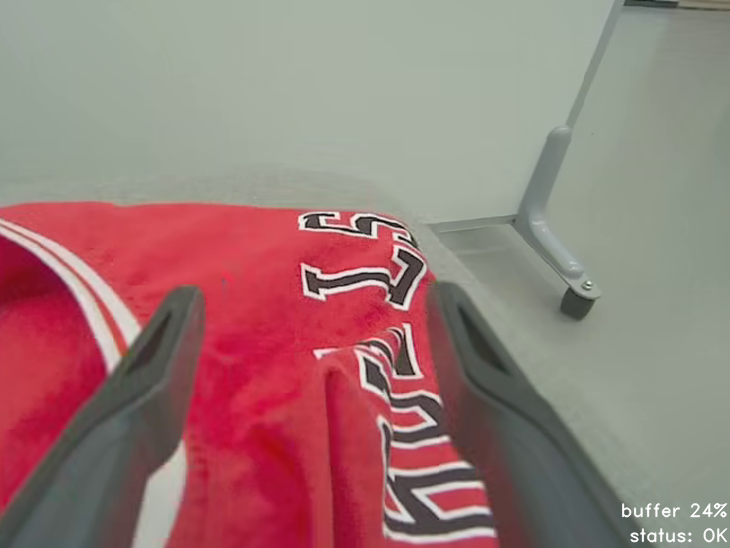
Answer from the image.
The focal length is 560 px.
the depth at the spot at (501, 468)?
~7.6 centimetres
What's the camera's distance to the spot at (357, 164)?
~79.0 centimetres
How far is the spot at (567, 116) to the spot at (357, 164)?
~34.9 centimetres
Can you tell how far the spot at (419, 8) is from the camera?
~68.5 centimetres
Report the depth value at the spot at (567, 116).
~89.6 centimetres
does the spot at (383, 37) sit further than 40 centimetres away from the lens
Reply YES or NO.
YES
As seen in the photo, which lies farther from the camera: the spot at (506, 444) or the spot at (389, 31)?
the spot at (389, 31)
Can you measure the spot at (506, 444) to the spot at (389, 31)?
~69.1 centimetres
